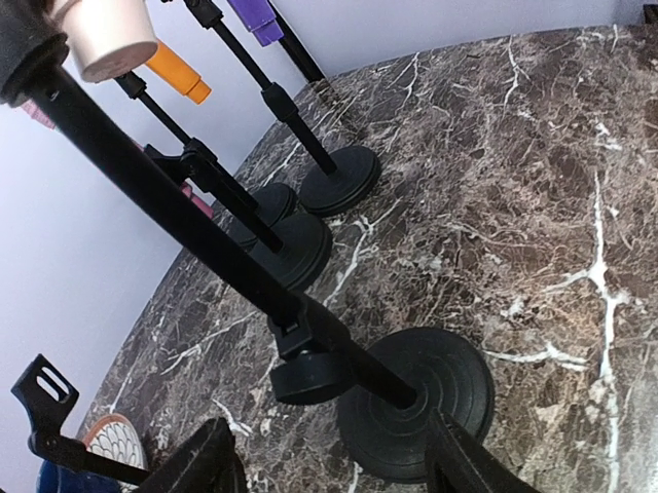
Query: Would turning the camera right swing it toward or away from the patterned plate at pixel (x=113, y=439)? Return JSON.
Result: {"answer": "away from"}
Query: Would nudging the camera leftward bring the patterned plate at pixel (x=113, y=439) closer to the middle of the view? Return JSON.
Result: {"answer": "yes"}
